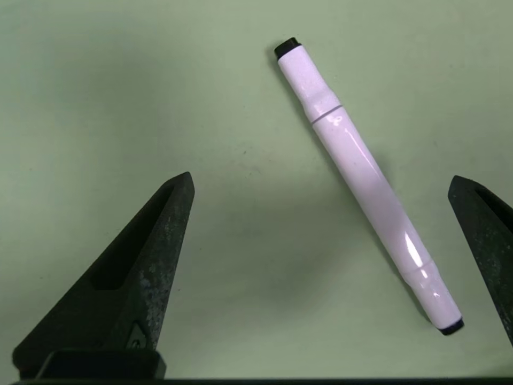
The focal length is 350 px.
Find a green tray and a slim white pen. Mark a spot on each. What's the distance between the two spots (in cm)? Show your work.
Green tray: at (86, 107), depth: about 16.1 cm
Slim white pen: at (363, 176), depth: about 15.1 cm
Gap across the image: about 13.3 cm
Depth gap = 16.1 - 15.1 = 1.0 cm
Total distance = sqrt(gap across the image^2 + depth gap^2) = sqrt(13.3^2 + 1.0^2) = 13.3 cm
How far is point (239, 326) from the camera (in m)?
0.168
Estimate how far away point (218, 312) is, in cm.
16.8
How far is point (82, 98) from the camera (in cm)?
16.1
